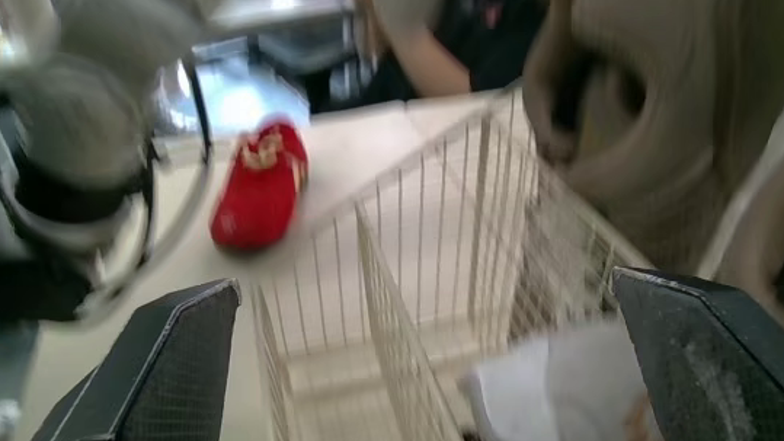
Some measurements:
Edge to edge, the red shoe @ [252, 217] spans 7 centimetres.
Of the basket and the red shoe @ [252, 217], the one sitting further away is the red shoe.
